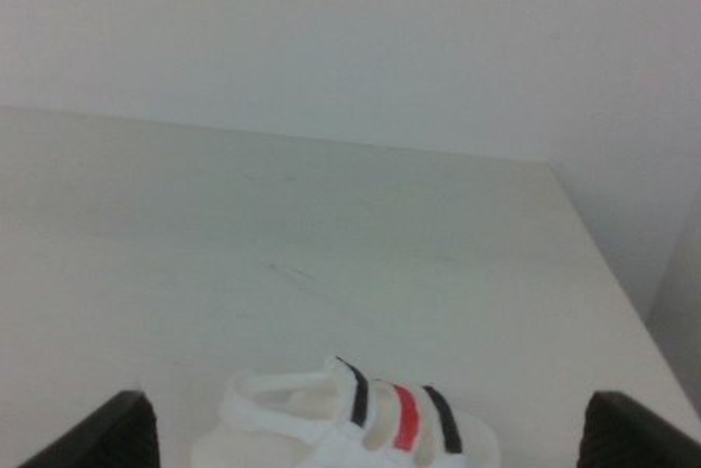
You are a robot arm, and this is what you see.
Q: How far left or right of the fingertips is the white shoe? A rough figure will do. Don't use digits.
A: left: two millimetres
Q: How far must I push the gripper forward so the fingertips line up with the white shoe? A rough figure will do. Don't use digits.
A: one hundred sixty millimetres
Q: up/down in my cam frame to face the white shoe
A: down
